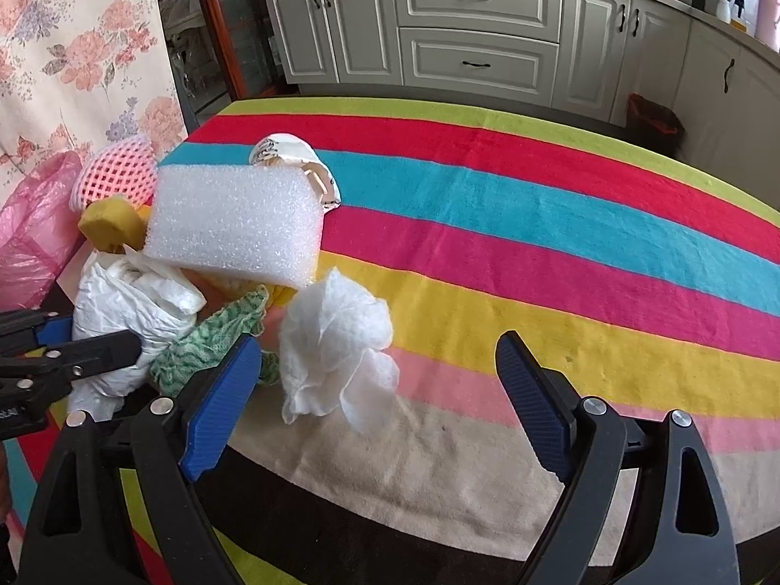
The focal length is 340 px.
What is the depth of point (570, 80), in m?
1.161
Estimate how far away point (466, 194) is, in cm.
23.2
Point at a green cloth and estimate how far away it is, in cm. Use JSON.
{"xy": [208, 343], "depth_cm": 13.5}
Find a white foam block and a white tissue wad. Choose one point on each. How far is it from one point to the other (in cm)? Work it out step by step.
White foam block: at (235, 221), depth ≈ 14.1 cm
White tissue wad: at (335, 328), depth ≈ 12.7 cm
Gap across the image ≈ 6.4 cm
Depth gap = 14.1 - 12.7 = 1.4 cm
Straight-line distance = √(gap across the image² + depth gap²) = √(6.4² + 1.4²) = 6.6 cm
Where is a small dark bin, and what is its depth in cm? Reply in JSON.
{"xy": [655, 130], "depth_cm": 89.9}
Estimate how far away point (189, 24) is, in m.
2.008
